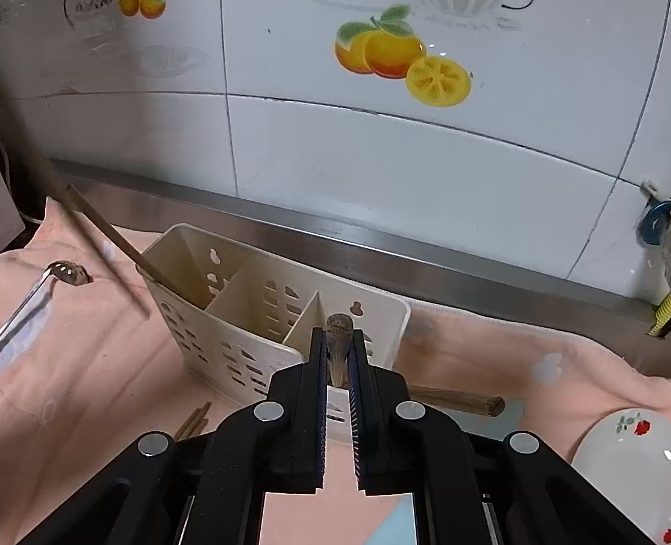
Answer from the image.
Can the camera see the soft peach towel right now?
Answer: yes
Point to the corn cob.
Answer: not in this picture
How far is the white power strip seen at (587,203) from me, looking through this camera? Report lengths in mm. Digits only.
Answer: can't see any white power strip
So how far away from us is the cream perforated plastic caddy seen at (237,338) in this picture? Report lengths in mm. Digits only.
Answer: 225
